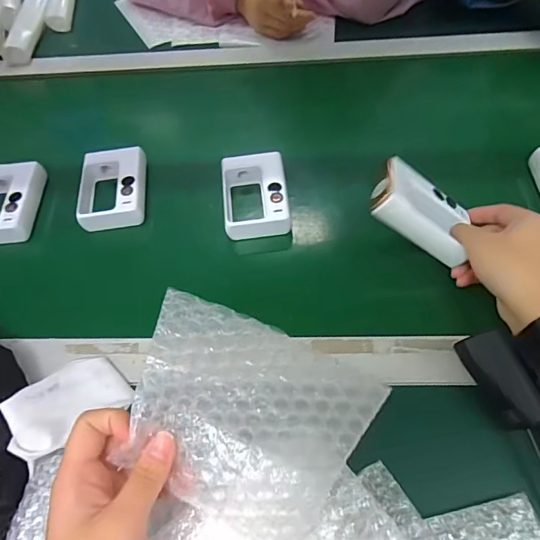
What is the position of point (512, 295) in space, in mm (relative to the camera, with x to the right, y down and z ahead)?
(181, 19, 322)

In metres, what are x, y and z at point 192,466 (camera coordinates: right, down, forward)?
(-0.045, 0.114, 0.249)

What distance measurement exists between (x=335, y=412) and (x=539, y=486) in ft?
0.591

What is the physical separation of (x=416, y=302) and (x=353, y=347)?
0.340ft

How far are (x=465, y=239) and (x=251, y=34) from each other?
17.97 inches

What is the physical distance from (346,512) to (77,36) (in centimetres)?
70.8

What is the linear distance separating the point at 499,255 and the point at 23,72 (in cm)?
65.9

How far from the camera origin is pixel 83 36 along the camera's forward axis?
64.4 cm

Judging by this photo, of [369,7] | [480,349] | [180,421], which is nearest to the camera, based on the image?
[180,421]

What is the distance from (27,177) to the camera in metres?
0.465

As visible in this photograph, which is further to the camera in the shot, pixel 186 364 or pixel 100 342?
pixel 100 342

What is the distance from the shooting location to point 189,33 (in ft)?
2.047

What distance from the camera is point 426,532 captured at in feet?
0.902

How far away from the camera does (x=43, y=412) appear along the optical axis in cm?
31.8

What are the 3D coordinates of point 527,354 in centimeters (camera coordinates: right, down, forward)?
(18.1, 5.9, 30.1)

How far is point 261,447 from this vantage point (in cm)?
24.5

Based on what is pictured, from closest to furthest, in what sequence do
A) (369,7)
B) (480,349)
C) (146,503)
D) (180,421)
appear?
1. (146,503)
2. (180,421)
3. (480,349)
4. (369,7)

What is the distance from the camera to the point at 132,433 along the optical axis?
0.801 feet

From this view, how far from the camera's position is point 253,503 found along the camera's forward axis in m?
0.245

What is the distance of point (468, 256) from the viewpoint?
0.355 meters

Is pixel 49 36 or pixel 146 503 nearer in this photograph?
pixel 146 503

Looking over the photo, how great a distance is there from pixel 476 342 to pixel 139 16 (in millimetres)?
673
